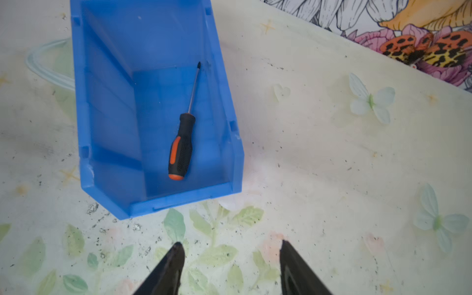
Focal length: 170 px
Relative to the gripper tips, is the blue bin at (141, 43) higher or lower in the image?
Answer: higher
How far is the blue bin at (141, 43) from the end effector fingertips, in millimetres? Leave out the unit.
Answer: 281
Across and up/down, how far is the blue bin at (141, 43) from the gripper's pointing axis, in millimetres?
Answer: left by 128, up by 113
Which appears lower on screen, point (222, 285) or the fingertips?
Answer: point (222, 285)
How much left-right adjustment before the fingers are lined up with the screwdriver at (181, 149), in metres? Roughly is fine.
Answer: left by 0.07
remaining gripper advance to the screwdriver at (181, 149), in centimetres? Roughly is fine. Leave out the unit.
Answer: 16
